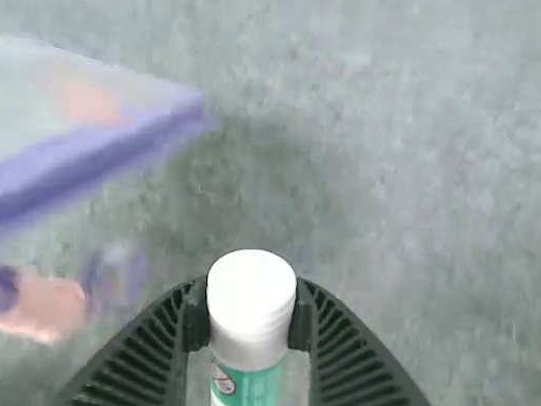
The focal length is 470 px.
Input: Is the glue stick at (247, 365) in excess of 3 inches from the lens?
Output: Yes
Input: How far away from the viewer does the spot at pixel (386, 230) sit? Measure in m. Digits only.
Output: 0.328
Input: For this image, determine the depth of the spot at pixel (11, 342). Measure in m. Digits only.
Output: 0.317
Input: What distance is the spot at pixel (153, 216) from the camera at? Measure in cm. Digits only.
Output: 34.3
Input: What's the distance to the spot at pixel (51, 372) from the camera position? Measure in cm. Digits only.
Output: 30.8
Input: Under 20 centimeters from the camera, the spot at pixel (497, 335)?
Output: No
